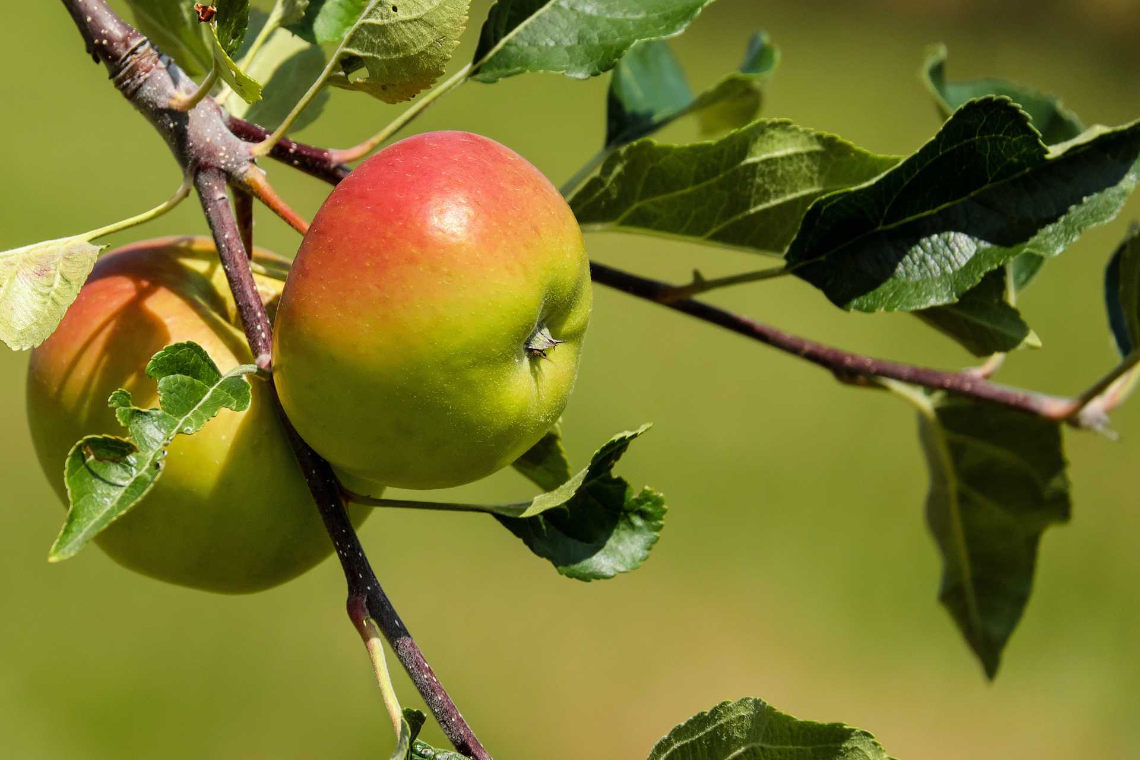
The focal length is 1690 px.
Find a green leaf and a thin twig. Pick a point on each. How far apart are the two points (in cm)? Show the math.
Green leaf: at (725, 184), depth ≈ 37.9 cm
Thin twig: at (848, 363), depth ≈ 40.4 cm
Difference across the image ≈ 5.1 cm
Depth difference = 40.4 − 37.9 = 2.5 cm
Straight-line distance = √(difference across the image² + depth difference²) = √(5.1² + 2.5²) = 5.7 cm
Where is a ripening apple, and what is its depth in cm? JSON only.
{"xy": [434, 313], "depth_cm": 29.7}
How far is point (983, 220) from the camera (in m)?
0.34
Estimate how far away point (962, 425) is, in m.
0.46
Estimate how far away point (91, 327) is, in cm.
33.5
